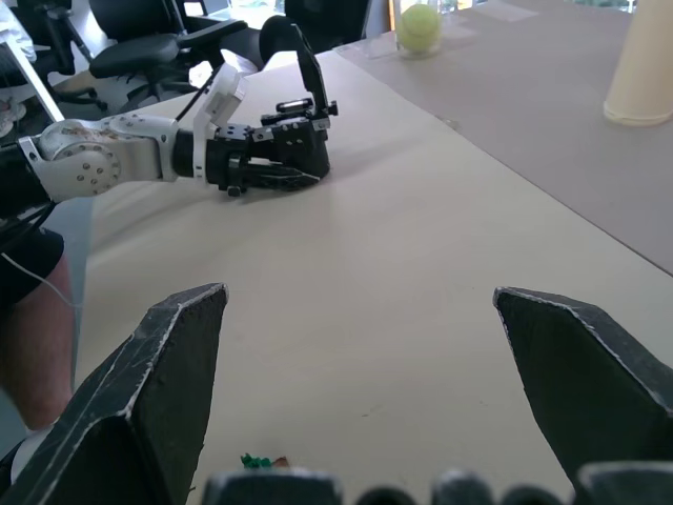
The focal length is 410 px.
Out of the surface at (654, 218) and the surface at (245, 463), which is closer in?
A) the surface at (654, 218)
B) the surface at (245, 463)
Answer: B) the surface at (245, 463)
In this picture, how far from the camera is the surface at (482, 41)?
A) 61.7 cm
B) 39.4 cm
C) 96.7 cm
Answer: A) 61.7 cm
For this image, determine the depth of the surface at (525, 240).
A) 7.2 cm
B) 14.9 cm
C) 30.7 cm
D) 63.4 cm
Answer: C) 30.7 cm
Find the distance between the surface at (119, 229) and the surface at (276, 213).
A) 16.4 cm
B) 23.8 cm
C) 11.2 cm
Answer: A) 16.4 cm
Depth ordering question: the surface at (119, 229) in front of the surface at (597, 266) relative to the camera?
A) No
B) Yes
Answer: A) No
